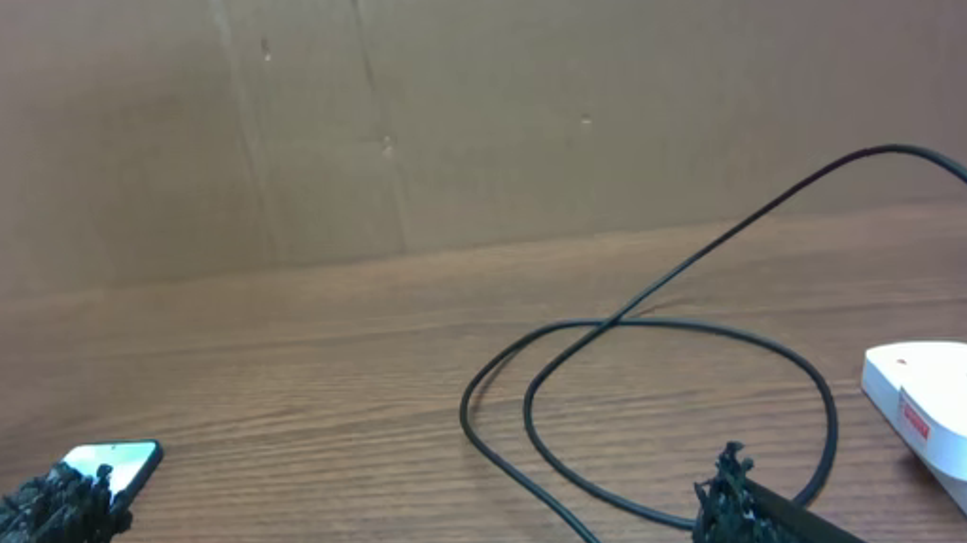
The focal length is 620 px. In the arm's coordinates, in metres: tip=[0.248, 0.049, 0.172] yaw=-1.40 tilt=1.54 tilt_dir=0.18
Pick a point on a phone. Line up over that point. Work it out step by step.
Phone: at (133, 458)
Spot straight below the gripper: below the picture
Gap right in the picture ≈ -0.229 m
Gap up in the picture ≈ 0.250 m
Picture right, in the arm's axes = (cos(yaw), sin(yaw)) = (cos(-1.40), sin(-1.40)) = (0.170, -0.985)
Picture up, in the arm's axes = (-sin(yaw), cos(yaw)) = (0.985, 0.170)
Move = gap right × picture right + gap up × picture up = -0.229 × (0.170, -0.985) + 0.250 × (0.985, 0.170) = (0.207, 0.268) m
Goal = tip + move = (0.248, 0.049) + (0.207, 0.268) = (0.455, 0.317) m
Length of the move = √(0.207² + 0.268²) = 0.339 m
Already lined up (within 0.02 m)? 0.339 ≥ 0.02, so no
